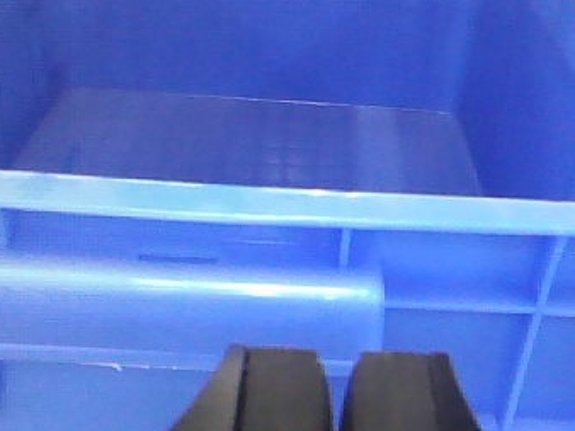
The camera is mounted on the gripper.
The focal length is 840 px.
Can you see an empty blue crate? -> Yep
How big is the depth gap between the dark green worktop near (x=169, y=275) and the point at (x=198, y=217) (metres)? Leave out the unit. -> Not in this picture
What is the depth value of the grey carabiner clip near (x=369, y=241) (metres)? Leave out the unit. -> Not in view
Which is nearer in depth, the point at (x=477, y=140) or the point at (x=50, y=336)? -> point at (x=50, y=336)
Tell me which of the point at (x=239, y=53) and the point at (x=550, y=278) sits nearer to the lens. -> point at (x=550, y=278)
